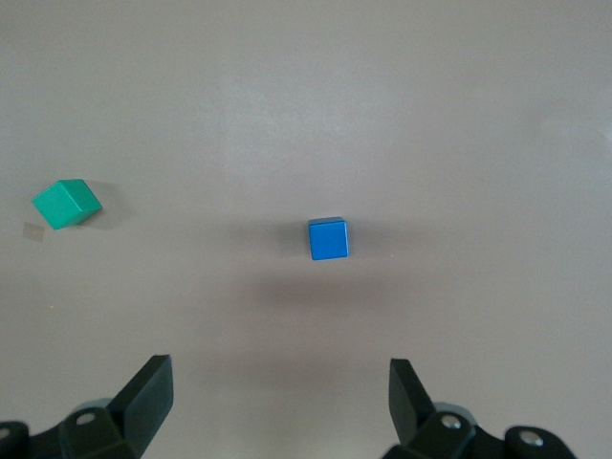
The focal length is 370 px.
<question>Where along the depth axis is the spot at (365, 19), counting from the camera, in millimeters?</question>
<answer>Its depth is about 495 mm.</answer>
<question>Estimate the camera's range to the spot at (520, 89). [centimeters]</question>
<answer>The depth is 51.3 cm.</answer>
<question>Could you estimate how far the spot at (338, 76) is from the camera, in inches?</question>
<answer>The camera is 19.9 in from the spot at (338, 76).</answer>
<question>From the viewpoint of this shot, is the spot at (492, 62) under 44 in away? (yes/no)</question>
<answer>Yes</answer>
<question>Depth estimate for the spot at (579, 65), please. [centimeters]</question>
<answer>The camera is 50.8 cm from the spot at (579, 65).</answer>
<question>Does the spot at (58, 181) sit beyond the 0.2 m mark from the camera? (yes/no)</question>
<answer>Yes</answer>
